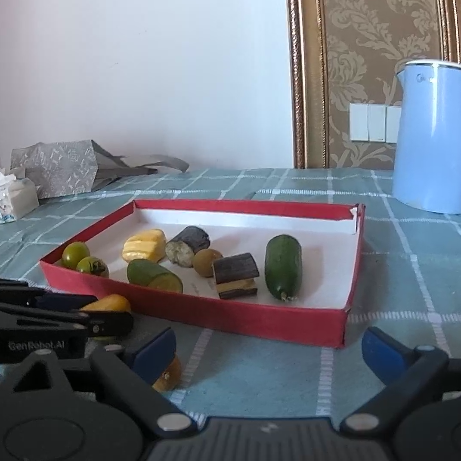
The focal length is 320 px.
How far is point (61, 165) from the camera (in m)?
0.595
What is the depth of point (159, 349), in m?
0.113
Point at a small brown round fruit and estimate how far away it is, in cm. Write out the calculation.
Location: (203, 260)
Opposite edges: (198, 274), (212, 248)
Apparent span = √((212 - 198)² + (274 - 248)²) = 30 px
Actual span ≈ 2.7 cm
Depth = focal length · actual span / apparent span = 320 · 2.7 / 30 = 28.8 cm
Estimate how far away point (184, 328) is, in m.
0.241
